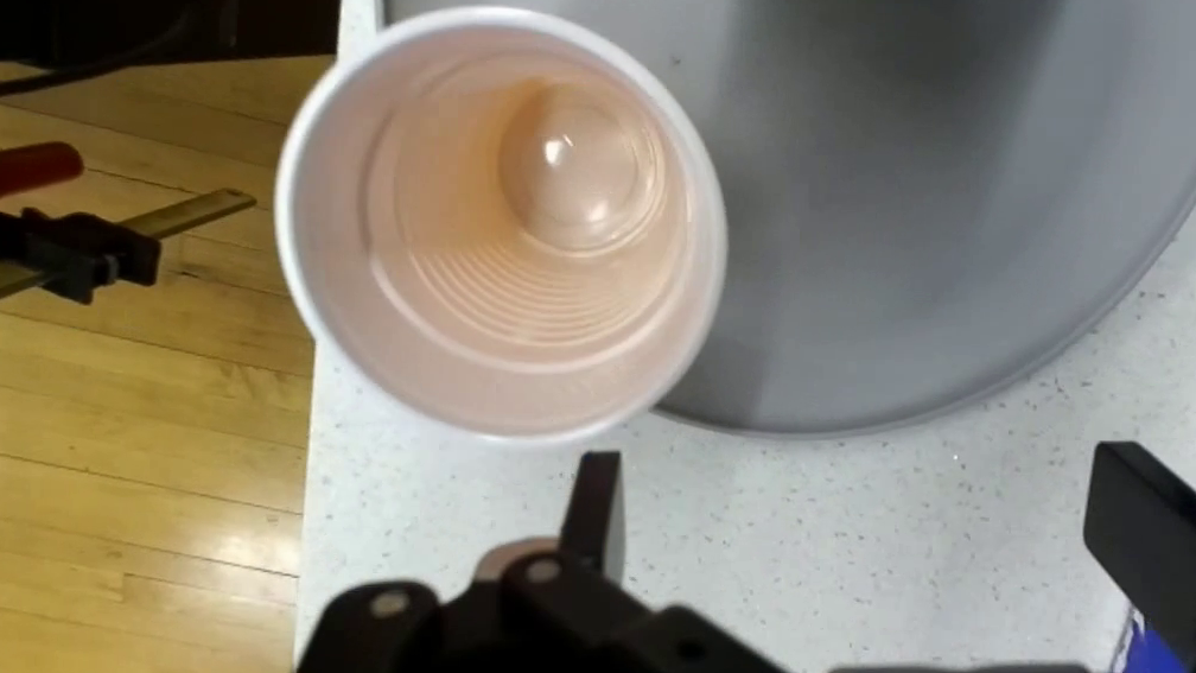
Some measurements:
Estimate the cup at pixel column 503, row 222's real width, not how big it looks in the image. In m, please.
Approximately 0.095m.

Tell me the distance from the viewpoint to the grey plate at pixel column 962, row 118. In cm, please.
Approximately 28.2cm.

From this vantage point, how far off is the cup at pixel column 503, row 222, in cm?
Approximately 28.5cm.

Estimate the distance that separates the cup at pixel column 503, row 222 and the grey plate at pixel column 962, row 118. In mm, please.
Approximately 154mm.

